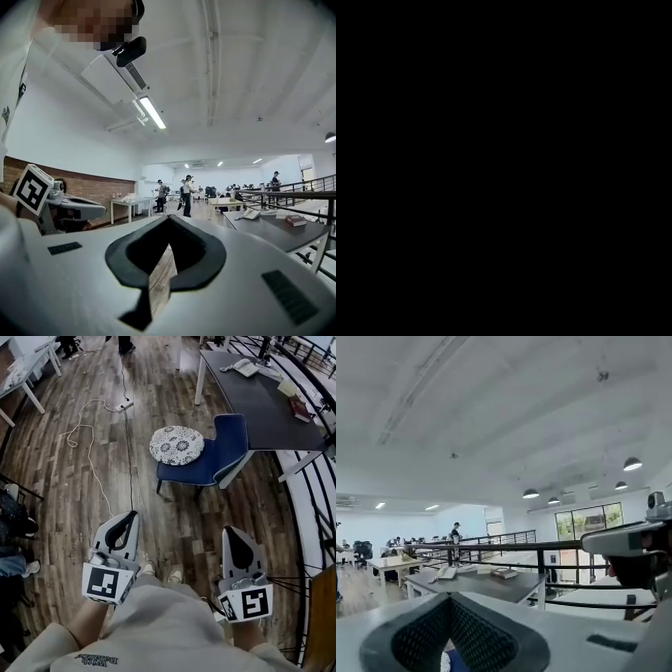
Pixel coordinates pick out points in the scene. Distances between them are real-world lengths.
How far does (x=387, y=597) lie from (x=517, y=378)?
479.7cm

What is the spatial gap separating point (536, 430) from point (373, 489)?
14.027 ft

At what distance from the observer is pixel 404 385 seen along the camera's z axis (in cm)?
174.5

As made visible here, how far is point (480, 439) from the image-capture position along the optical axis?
160.45 inches

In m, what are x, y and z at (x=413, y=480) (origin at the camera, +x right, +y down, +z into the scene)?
(-2.146, -0.618, 3.342)

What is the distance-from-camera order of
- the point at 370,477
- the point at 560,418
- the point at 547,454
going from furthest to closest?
the point at 547,454, the point at 560,418, the point at 370,477

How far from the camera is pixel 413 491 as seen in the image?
330.0 centimetres

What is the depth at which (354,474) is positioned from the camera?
6.970 feet

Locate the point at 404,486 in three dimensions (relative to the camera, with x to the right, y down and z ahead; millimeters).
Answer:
(-2259, -471, 3099)

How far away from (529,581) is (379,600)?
106.66 inches

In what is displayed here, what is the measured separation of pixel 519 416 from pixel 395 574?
509.3 centimetres

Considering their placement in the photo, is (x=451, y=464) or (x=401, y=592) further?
(x=451, y=464)

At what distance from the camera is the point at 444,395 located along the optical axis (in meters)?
2.422

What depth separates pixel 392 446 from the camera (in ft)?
9.676

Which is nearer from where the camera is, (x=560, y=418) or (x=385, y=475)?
(x=385, y=475)

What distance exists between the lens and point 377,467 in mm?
2579

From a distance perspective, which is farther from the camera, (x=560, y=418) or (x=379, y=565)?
(x=560, y=418)

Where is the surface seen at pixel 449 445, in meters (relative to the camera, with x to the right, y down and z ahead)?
(-1.383, -1.629, 3.966)

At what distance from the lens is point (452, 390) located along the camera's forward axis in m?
2.387

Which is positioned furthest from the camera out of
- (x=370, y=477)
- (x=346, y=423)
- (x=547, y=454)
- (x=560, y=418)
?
(x=547, y=454)

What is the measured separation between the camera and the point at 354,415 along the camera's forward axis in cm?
172.1

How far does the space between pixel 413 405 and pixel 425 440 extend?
136.3cm

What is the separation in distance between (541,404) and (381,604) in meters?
5.119
